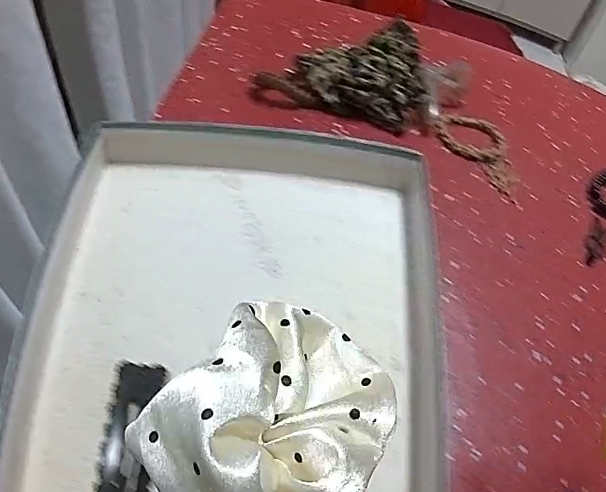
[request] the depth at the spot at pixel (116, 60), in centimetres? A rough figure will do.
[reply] 61 cm.
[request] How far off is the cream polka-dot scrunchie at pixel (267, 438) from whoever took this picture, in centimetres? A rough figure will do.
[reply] 11 cm.
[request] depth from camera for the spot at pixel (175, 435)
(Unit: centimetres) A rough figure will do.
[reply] 10 cm.
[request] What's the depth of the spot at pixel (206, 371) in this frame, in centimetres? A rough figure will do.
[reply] 11 cm.
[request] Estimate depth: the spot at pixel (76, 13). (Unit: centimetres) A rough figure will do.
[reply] 52 cm.
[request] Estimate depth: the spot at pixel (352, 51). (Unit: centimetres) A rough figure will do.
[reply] 38 cm.
